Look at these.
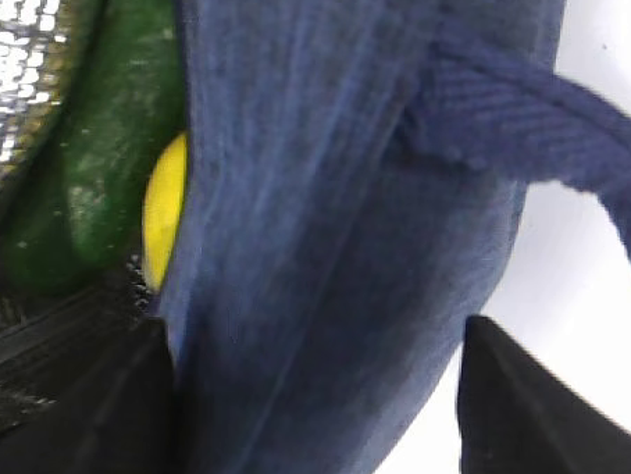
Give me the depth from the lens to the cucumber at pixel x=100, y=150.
About 17.8cm

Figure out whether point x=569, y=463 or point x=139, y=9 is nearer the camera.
Point x=569, y=463

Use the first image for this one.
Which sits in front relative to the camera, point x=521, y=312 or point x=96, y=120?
Point x=96, y=120

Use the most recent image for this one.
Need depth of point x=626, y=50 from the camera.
About 24.4cm

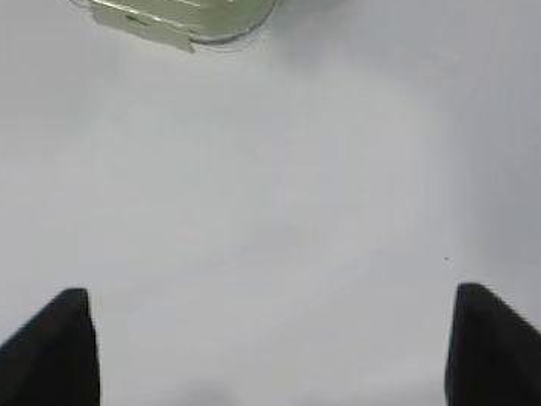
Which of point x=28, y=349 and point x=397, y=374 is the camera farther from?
Point x=397, y=374

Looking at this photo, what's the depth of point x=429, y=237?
About 33.8cm

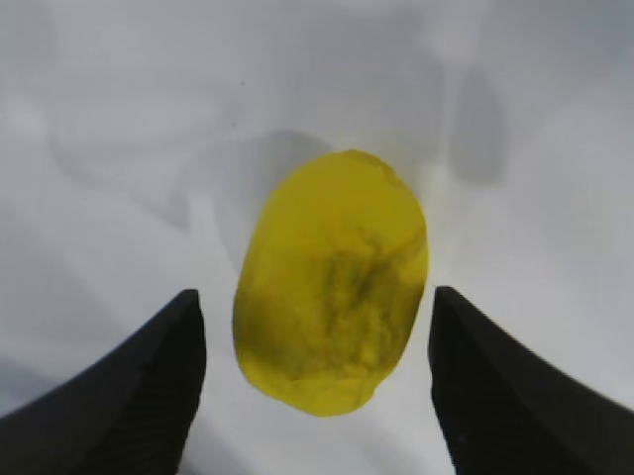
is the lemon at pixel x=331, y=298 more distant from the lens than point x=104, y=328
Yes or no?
No

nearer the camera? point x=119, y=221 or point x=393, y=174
Point x=393, y=174

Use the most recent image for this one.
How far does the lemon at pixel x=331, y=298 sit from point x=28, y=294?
About 13.2cm

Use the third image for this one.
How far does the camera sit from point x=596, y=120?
About 12.4cm

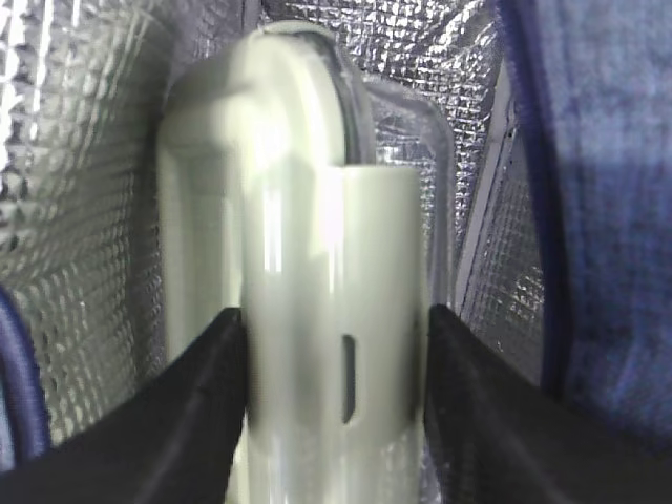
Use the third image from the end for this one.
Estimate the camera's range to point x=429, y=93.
About 35.1cm

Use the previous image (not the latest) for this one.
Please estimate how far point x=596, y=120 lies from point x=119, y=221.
About 14.5cm

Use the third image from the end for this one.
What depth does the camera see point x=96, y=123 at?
About 36.4cm

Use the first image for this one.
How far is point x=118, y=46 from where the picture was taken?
About 16.8cm

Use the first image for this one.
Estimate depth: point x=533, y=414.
About 8.6cm

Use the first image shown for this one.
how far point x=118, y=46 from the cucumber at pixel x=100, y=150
About 2.8cm

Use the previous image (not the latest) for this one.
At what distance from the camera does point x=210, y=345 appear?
About 17.1cm

